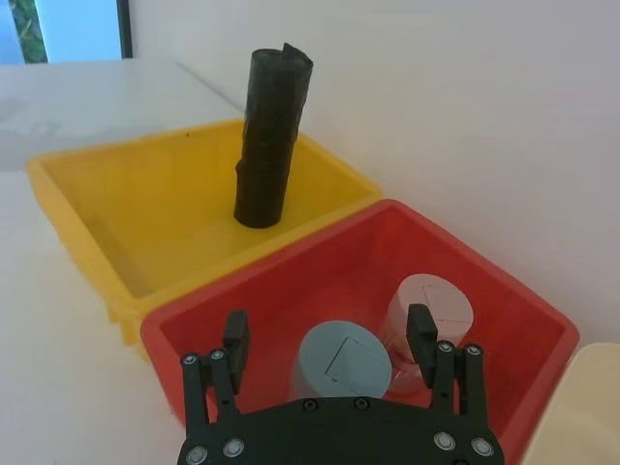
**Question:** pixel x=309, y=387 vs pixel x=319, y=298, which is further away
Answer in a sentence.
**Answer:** Pixel x=319, y=298 is farther.

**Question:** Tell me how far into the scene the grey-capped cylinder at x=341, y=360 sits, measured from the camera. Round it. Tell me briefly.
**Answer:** About 19 cm from the camera.

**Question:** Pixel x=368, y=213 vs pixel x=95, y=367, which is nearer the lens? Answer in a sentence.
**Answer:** That would be pixel x=95, y=367.

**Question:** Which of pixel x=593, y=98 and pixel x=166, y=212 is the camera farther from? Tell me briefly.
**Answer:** pixel x=166, y=212

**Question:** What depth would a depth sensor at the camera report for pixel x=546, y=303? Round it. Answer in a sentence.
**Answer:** It's roughly 27 cm from the lens.

